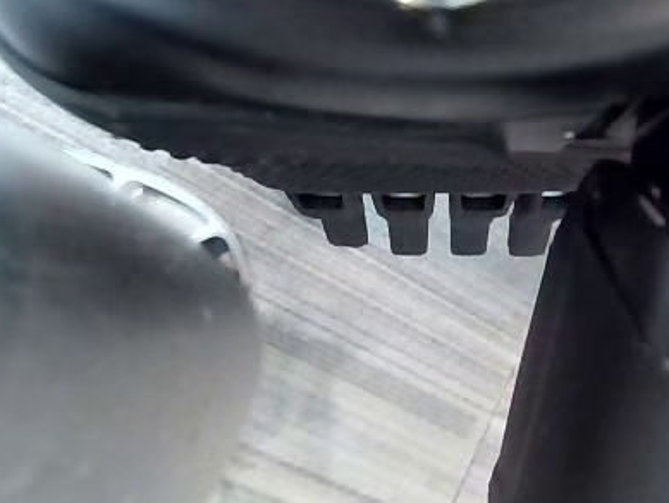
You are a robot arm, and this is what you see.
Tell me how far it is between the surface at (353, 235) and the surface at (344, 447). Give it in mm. Approx. 530 mm
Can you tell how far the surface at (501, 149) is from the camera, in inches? Approx. 2.6 in
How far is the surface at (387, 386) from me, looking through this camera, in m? Approx. 0.606 m
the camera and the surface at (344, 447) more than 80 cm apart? Nope
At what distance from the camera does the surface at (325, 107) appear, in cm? Approx. 6.0 cm
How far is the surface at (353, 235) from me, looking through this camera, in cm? Approx. 12.5 cm
